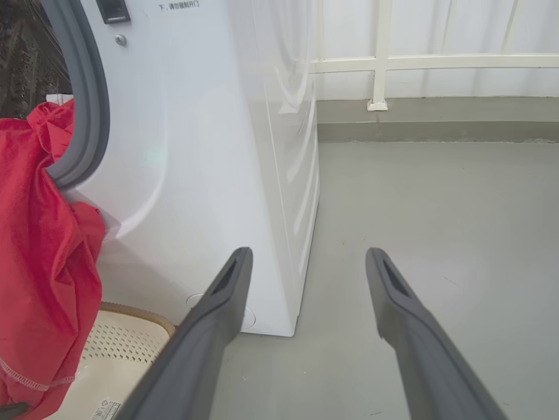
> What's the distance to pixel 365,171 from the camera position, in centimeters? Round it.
About 87 centimeters
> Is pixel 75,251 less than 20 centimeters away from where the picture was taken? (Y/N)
N
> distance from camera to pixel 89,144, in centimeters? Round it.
About 30 centimeters
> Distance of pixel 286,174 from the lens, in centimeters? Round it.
About 36 centimeters
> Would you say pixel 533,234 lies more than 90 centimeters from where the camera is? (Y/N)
N
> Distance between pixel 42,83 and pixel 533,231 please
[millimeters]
About 1073 millimeters
